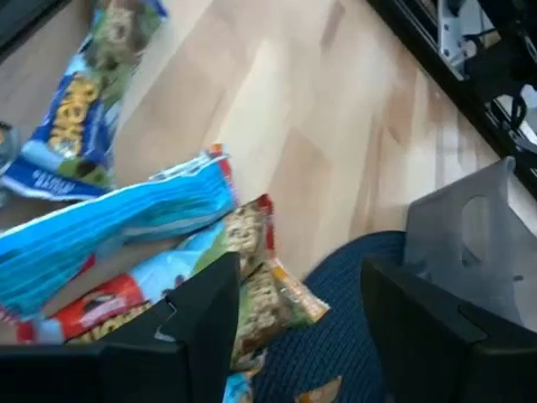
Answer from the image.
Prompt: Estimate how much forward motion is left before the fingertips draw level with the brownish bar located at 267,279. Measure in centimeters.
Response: Something like 6.1cm.

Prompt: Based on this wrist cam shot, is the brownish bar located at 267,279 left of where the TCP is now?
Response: yes

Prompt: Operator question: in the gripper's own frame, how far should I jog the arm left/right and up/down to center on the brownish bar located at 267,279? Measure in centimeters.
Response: It's 1.1cm left and 4.1cm down.

